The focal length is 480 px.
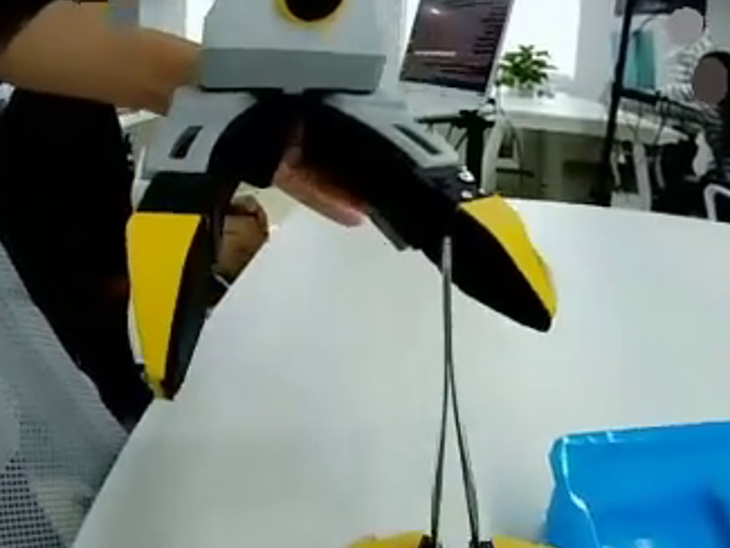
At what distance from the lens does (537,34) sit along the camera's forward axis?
3607 mm

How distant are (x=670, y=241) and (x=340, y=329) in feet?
1.521

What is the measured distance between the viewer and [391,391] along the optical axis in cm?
30.1

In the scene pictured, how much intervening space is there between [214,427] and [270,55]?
0.703 ft

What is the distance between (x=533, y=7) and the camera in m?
3.528

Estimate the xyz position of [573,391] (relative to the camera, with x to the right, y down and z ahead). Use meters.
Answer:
(0.138, 0.078, 0.288)

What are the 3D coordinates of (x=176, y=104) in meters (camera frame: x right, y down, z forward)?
(-0.076, -0.066, 0.167)

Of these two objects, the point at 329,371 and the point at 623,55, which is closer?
the point at 329,371

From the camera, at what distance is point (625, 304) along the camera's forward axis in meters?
0.388

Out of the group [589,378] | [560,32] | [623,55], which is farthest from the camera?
[560,32]

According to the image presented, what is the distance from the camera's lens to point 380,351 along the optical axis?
343 millimetres

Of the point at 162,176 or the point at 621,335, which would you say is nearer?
the point at 162,176

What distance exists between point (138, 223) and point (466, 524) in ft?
0.635

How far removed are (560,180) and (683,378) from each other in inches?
108.71

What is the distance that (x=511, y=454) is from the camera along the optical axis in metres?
0.243

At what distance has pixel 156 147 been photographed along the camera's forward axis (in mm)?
149

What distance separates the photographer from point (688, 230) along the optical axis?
57.7 centimetres

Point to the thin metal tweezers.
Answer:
(452,403)
